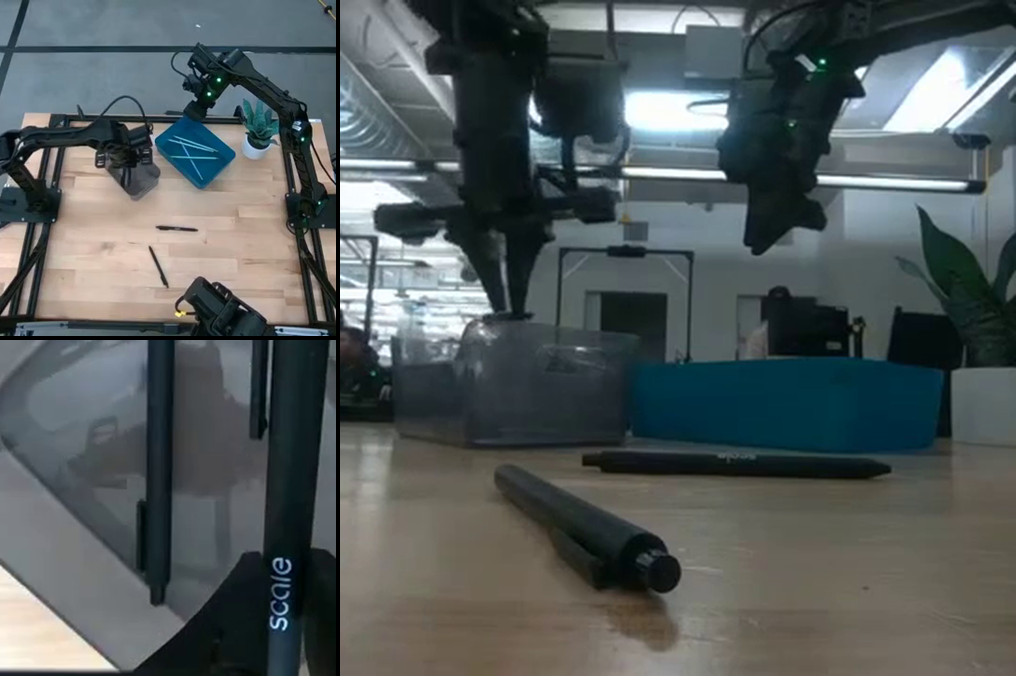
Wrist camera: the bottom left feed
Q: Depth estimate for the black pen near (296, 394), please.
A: 8.3 cm.
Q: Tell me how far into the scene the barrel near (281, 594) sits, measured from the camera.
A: 9.6 cm.
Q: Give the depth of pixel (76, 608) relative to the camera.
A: 21.6 cm.
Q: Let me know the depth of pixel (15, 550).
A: 21.0 cm.
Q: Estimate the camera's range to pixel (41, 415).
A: 19.4 cm.
